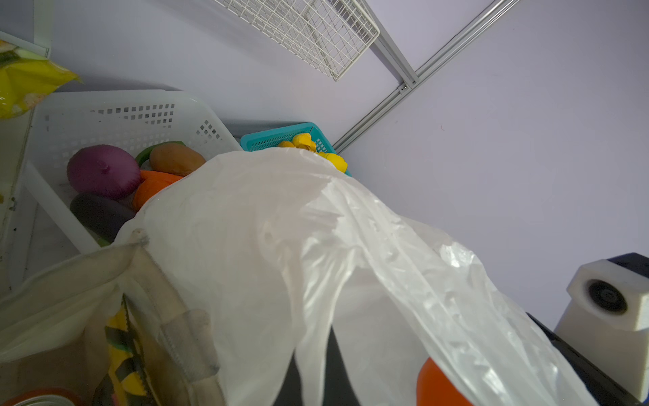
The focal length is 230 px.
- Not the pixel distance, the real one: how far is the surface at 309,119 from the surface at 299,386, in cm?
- 68.1 cm
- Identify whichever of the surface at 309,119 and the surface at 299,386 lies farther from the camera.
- The surface at 309,119
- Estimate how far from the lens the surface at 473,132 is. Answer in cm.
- 61.5 cm
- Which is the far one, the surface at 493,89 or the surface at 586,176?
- The surface at 493,89
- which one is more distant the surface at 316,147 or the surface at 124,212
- The surface at 316,147
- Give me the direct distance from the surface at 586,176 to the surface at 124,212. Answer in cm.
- 85.0 cm
